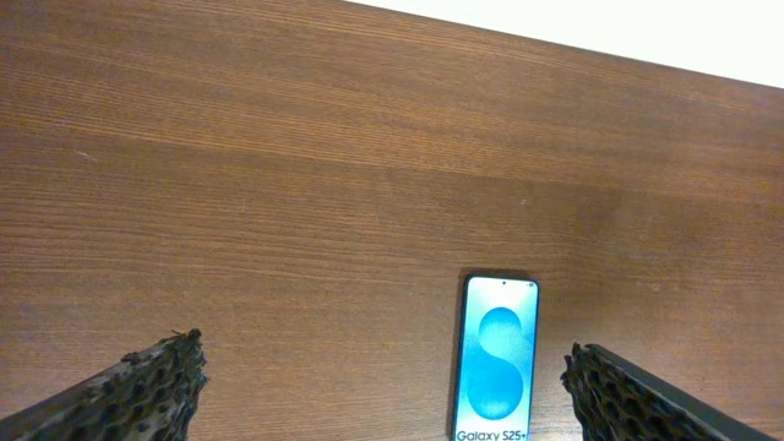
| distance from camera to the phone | 0.368 meters |
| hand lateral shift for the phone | 0.096 meters right |
